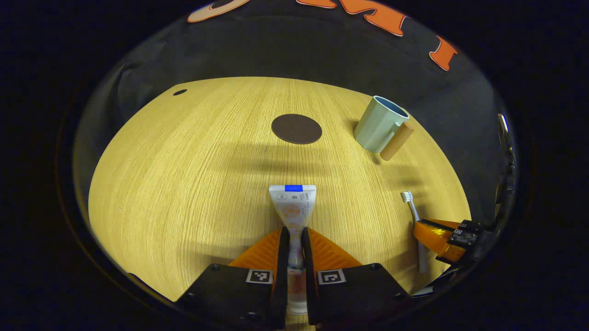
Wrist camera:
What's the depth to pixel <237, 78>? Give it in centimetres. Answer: roughly 41.8 centimetres
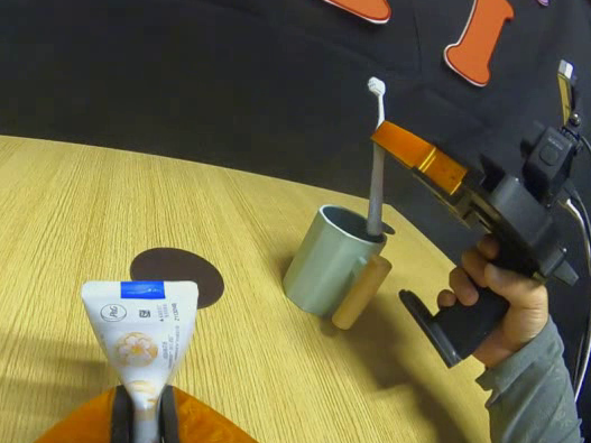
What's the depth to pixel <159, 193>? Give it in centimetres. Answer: roughly 49.9 centimetres
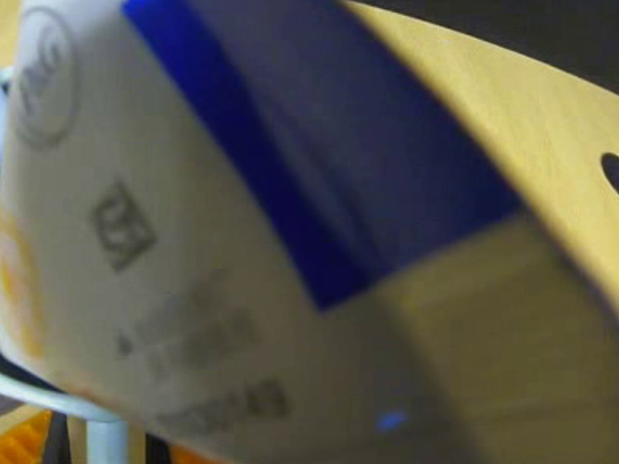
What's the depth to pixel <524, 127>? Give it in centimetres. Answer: roughly 32.1 centimetres
